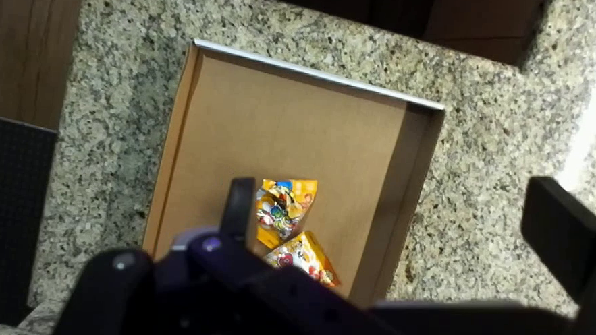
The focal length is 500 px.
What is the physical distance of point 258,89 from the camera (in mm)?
637

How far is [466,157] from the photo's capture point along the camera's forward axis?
0.643 m

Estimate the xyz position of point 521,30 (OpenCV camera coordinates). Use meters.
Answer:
(0.297, -0.182, 0.650)

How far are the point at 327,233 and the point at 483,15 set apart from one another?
47.7 cm

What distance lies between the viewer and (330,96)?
2.087 ft

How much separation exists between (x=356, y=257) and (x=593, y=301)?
0.605m

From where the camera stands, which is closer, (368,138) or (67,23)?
(368,138)

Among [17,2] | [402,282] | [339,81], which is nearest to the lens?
[339,81]

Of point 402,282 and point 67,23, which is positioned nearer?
point 402,282

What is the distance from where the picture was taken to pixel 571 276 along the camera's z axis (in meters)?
0.135

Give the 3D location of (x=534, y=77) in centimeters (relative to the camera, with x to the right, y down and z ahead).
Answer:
(29.8, -11.4, 61.7)

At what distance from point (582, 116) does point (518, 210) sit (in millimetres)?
144

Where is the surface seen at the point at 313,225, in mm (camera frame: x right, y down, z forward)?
(21, 79, 677)

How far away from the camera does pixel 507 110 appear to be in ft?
2.057

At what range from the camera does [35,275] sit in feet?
2.344

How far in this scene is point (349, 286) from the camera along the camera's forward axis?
0.696 metres

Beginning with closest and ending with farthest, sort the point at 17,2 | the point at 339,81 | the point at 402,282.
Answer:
the point at 339,81
the point at 402,282
the point at 17,2

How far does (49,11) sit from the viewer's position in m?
1.547

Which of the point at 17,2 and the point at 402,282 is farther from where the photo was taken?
the point at 17,2

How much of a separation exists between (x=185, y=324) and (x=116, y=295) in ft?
0.080

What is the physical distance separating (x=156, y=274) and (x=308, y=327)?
0.146ft

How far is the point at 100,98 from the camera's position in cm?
65.3

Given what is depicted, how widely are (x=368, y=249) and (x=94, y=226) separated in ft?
1.247
